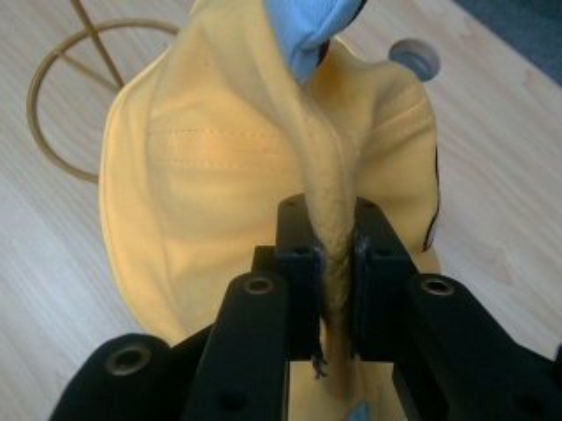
Can you see the hat? Reply YES or NO.
Answer: YES
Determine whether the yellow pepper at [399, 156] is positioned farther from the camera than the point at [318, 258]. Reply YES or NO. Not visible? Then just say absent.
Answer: absent
How far is the point at [276, 295] away from the point at [30, 62] (centimeters)?
Answer: 37.1
